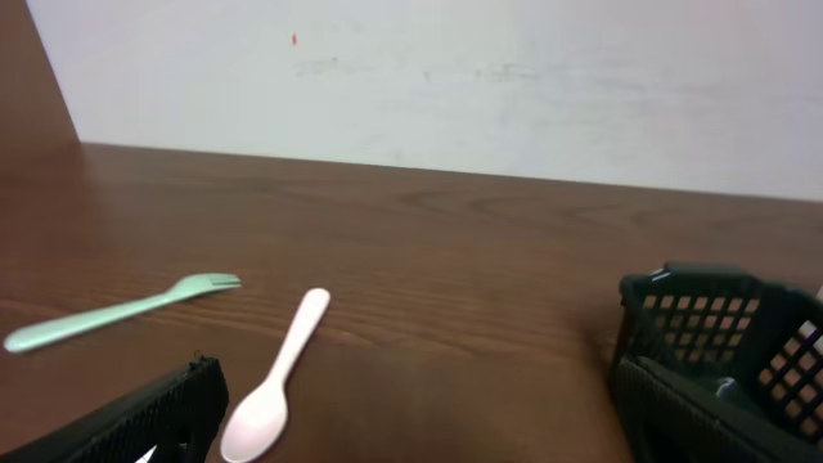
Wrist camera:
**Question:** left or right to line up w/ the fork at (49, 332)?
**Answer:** I'm going with left.

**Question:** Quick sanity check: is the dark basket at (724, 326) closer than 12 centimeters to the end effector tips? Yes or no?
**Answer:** no

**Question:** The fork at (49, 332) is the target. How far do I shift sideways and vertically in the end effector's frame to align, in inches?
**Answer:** In the end effector's frame, pointing the fingers straight at the fork at (49, 332) calls for a shift of 10.7 inches to the left and 5.2 inches down.

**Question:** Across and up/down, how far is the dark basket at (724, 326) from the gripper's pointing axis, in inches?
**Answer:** The in-plane displacement from the gripper axis to the dark basket at (724, 326) amounts to 8.6 inches to the right and 4.6 inches down.

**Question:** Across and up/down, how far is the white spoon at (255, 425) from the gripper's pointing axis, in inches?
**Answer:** The gripper should go 3.9 inches to the left and 5.9 inches down.

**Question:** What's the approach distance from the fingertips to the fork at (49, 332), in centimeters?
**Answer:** 17.3 centimeters from the fingertips.

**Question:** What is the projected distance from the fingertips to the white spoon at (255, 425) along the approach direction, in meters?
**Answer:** Estimated 0.108 meters.

